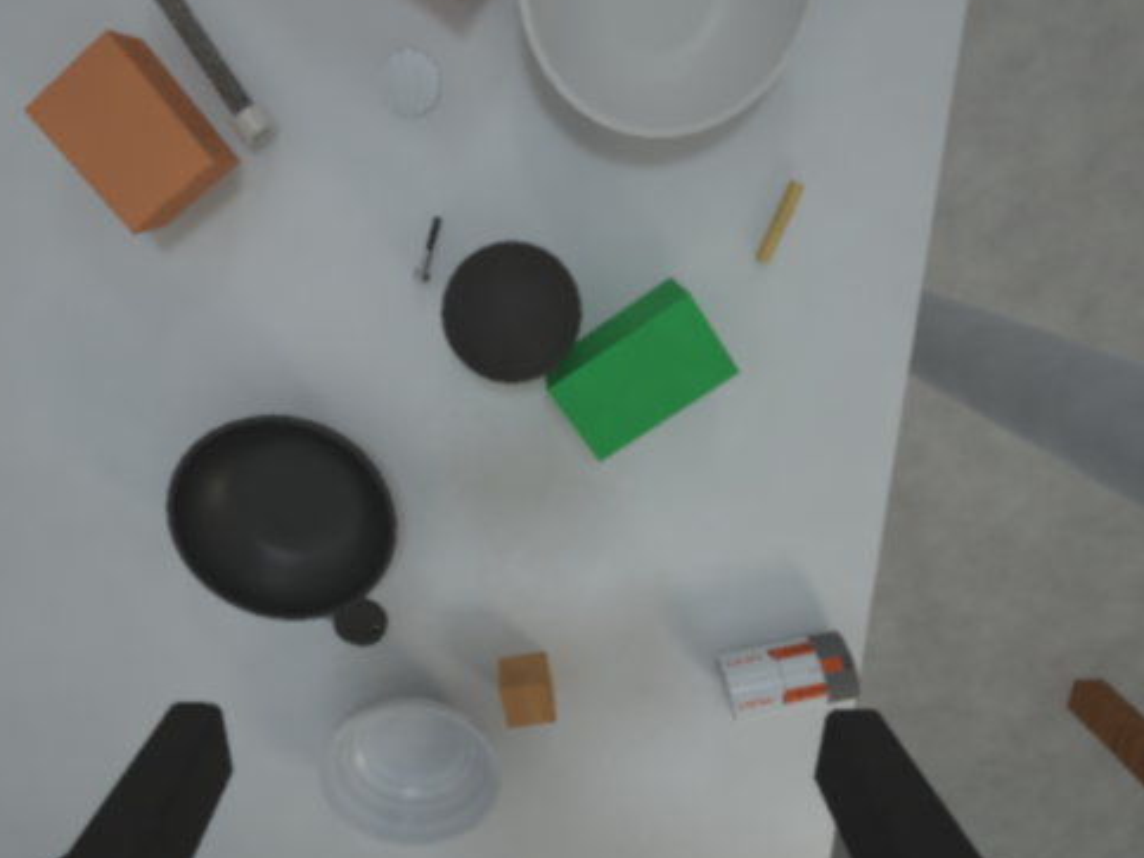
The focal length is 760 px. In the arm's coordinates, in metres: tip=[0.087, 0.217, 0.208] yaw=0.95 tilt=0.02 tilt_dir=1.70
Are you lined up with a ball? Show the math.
Ball: at (512, 311)
Going straight down, the gripper lands at: (513, 381)
Error right in the image ≈ 0.000 m
Error up in the image ≈ 0.031 m
Image right, in the arm's axes = (cos(yaw), sin(yaw)) = (cos(0.95), sin(0.95)) = (0.582, 0.813)
Image up, in the arm's axes = (-sin(yaw), cos(yaw)) = (-0.813, 0.582)
Move = error right × image right + error up × image up = 0.000 × (0.582, 0.813) + 0.031 × (-0.813, 0.582) = (-0.025, 0.018) m
Goal = tip + move = (0.087, 0.217) + (-0.025, 0.018) = (0.062, 0.235) m
Distance to move = √((-0.025)² + 0.018²) = 0.031 m
Lined up (within 0.02 m)? 0.031 ≥ 0.02, so no
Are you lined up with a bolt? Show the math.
Bolt: at (427, 252)
Going straight down, the gripper lands at: (513, 381)
Error right in the image ≈ -0.036 m
Error up in the image ≈ 0.045 m
Image right, in the arm's axes = (cos(yaw), sin(yaw)) = (cos(0.95), sin(0.95)) = (0.582, 0.813)
Image up, in the arm's axes = (-sin(yaw), cos(yaw)) = (-0.813, 0.582)
Move = error right × image right + error up × image up = -0.036 × (0.582, 0.813) + 0.045 × (-0.813, 0.582) = (-0.058, -0.003) m
Goal = tip + move = (0.087, 0.217) + (-0.058, -0.003) = (0.029, 0.214) m
Distance to move = √((-0.058)² + (-0.003)²) = 0.058 m
Lined up (within 0.02 m)? 0.058 ≥ 0.02, so no
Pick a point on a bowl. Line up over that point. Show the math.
Bowl: at (283, 517)
Going straight down, the gripper lands at: (513, 381)
Error right in the image ≈ -0.111 m
Error up in the image ≈ -0.081 m
Image right, in the arm's axes = (cos(yaw), sin(yaw)) = (cos(0.95), sin(0.95)) = (0.582, 0.813)
Image up, in the arm's axes = (-sin(yaw), cos(yaw)) = (-0.813, 0.582)
Move = error right × image right + error up × image up = -0.111 × (0.582, 0.813) + (-0.081) × (-0.813, 0.582) = (0.001, -0.137) m
Goal = tip + move = (0.087, 0.217) + (0.001, -0.137) = (0.088, 0.080) m
Distance to move = √(0.001² + (-0.137)²) = 0.137 m
Lined up to begin with (within 0.02 m)? 0.137 ≥ 0.02, so no
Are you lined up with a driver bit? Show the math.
Driver bit: at (780, 221)
Going straight down, the gripper lands at: (513, 381)
Error right in the image ≈ 0.111 m
Error up in the image ≈ 0.057 m
Image right, in the arm's axes = (cos(yaw), sin(yaw)) = (cos(0.95), sin(0.95)) = (0.582, 0.813)
Image up, in the arm's axes = (-sin(yaw), cos(yaw)) = (-0.813, 0.582)
Move = error right × image right + error up × image up = 0.111 × (0.582, 0.813) + 0.057 × (-0.813, 0.582) = (0.018, 0.123) m
Goal = tip + move = (0.087, 0.217) + (0.018, 0.123) = (0.105, 0.340) m
Distance to move = √(0.018² + 0.123²) = 0.124 m
Lined up (within 0.02 m)? 0.124 ≥ 0.02, so no
